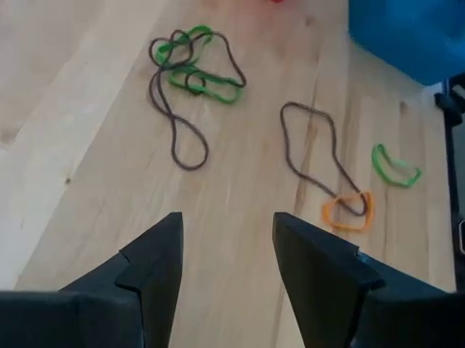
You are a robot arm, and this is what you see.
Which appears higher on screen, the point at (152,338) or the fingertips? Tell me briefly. The fingertips are higher in the image.
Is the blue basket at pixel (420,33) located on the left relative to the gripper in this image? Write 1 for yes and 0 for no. 0
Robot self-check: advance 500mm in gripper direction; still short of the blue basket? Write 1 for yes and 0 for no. 0
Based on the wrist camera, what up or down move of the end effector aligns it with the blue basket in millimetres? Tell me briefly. 93mm up in the tool frame.
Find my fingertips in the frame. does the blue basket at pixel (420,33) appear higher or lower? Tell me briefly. In the frame, the blue basket at pixel (420,33) appears higher than the fingertips.
